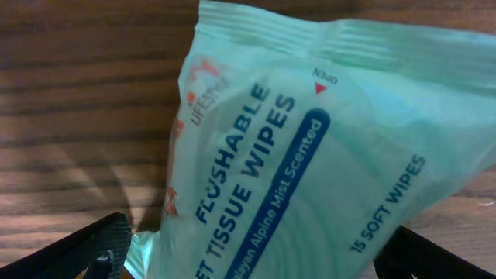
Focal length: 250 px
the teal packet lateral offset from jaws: Right by 1.7 cm.
